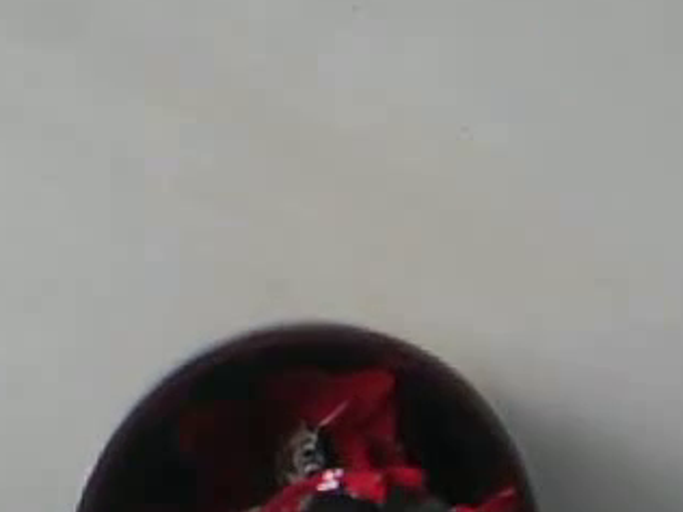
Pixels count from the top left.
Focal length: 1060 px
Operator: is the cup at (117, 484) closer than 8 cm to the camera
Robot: no
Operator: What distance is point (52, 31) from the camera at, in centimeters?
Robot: Looks like 23.3 cm.
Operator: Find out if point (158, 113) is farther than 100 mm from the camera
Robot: yes
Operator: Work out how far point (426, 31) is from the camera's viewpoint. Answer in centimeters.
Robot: Looks like 23.5 cm.
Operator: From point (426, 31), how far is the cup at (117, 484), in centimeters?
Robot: It comes to 12.8 cm.
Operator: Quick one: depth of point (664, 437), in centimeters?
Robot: Somewhere near 22.1 cm.
